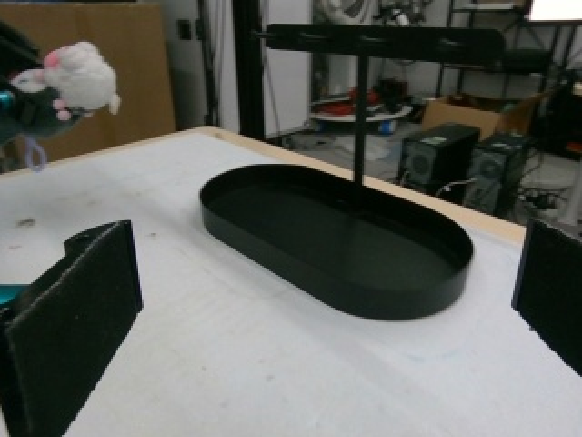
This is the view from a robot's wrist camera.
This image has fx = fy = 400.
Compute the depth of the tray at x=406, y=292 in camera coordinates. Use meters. 0.284 m
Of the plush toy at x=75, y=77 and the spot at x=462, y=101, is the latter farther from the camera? Yes
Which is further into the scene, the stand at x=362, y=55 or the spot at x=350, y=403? The stand at x=362, y=55
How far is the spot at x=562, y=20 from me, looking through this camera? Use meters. 1.356 m
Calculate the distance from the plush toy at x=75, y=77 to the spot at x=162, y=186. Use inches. 8.5 in
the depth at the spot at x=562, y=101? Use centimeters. 234.9 cm
